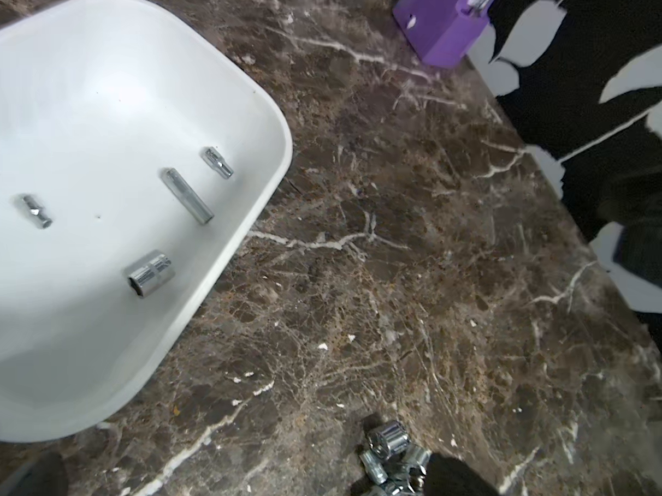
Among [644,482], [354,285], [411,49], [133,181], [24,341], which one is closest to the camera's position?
[24,341]

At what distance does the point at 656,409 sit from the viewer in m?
0.51

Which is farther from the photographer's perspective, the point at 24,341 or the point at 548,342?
the point at 548,342

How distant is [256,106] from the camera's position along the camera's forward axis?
0.826ft

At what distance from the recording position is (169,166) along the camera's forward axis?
0.838 feet

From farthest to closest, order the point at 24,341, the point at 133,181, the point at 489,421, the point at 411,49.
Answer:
1. the point at 411,49
2. the point at 489,421
3. the point at 133,181
4. the point at 24,341

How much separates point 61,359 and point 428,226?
35.0 cm

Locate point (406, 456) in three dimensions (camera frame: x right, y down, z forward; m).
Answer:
(0.051, 0.140, 0.274)

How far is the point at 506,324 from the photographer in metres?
0.42

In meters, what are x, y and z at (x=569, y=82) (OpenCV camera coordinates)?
(0.348, -0.234, 0.662)

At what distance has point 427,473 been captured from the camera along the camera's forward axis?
0.10 meters

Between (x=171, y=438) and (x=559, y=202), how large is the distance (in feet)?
2.00

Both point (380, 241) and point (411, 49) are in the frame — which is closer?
point (380, 241)

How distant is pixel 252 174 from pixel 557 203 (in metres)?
0.51

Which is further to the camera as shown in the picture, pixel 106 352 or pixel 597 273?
pixel 597 273

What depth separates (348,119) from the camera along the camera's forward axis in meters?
0.41

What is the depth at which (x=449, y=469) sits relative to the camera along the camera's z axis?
0.09 metres

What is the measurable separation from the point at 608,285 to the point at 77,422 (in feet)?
2.14

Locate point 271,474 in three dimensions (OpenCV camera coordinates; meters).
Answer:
(-0.037, 0.130, 0.217)

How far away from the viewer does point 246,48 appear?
36.8cm

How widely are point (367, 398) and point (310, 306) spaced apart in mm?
76

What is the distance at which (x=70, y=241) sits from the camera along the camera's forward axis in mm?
195

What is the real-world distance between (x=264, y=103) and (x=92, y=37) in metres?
0.12
